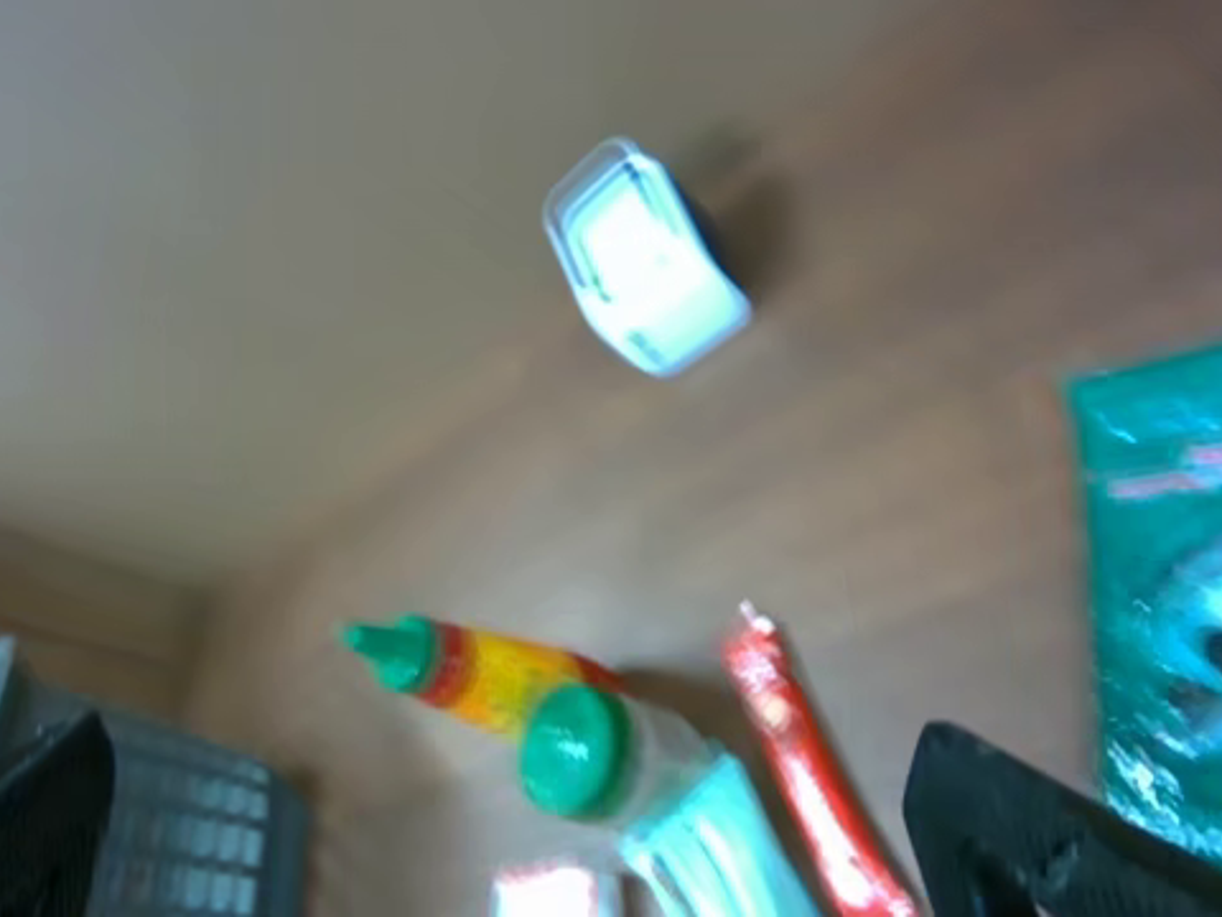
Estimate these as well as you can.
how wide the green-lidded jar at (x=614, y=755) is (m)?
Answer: About 0.059 meters
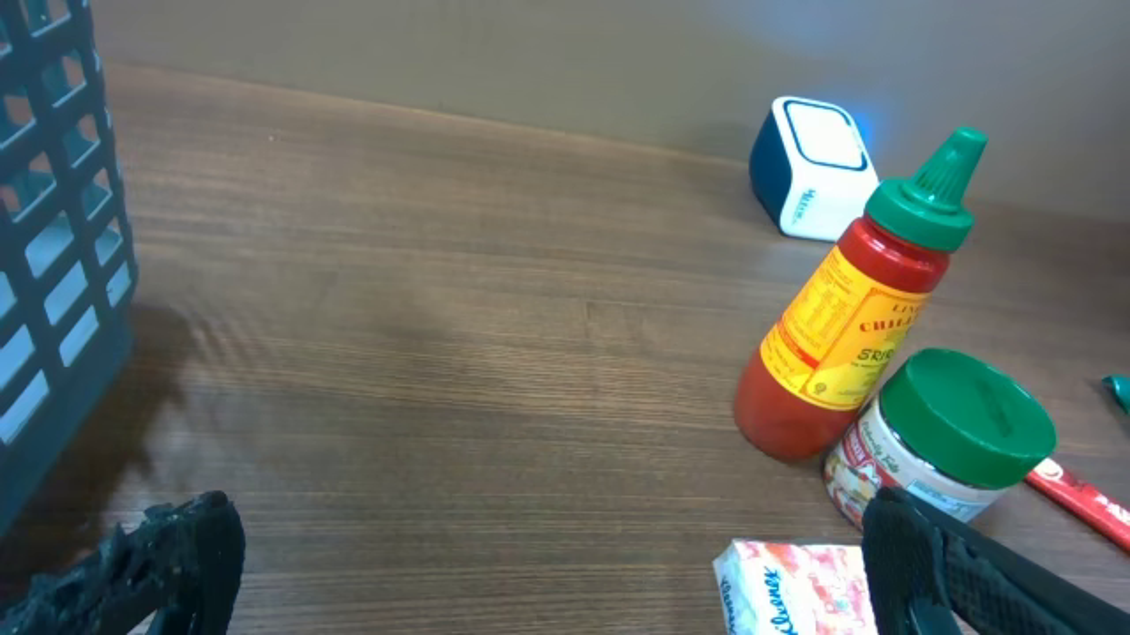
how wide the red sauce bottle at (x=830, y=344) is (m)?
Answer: About 0.048 meters
